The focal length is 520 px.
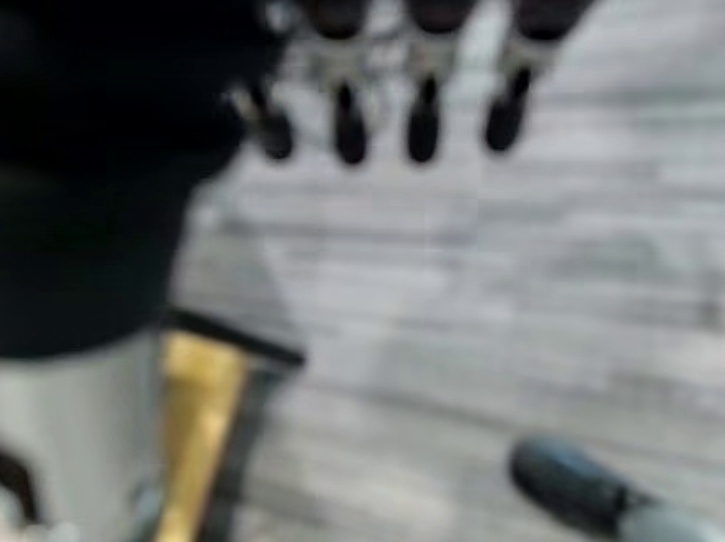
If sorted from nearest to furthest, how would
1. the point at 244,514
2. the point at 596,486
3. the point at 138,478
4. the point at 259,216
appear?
the point at 138,478, the point at 596,486, the point at 244,514, the point at 259,216

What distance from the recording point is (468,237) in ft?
2.23

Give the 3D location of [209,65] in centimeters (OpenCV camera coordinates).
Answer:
(-2.6, -3.5, 8.9)

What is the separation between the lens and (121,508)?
17.3 cm

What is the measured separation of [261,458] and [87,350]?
0.62 metres

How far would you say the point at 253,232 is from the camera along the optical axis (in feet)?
2.78

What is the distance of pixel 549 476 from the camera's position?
1.760ft

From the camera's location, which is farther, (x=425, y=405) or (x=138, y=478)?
(x=425, y=405)

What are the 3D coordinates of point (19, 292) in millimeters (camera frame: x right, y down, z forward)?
(-68, 4, 110)

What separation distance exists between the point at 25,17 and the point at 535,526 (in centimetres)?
60.2

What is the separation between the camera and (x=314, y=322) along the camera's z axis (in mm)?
737

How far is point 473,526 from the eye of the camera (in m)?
0.57

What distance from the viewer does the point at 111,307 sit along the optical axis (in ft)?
0.41

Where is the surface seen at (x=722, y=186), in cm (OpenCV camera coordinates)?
(40.8, -9.6, 56.5)

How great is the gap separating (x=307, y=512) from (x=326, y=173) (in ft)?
1.57

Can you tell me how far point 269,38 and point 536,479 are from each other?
0.56 m

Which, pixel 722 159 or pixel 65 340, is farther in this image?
pixel 722 159

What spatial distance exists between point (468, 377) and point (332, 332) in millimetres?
198

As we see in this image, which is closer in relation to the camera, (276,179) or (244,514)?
(244,514)

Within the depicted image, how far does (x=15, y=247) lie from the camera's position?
0.333 feet

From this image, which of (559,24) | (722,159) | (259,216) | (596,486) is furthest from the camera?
(259,216)

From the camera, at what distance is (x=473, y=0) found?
0.349 ft

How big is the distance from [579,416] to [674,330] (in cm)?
13.7
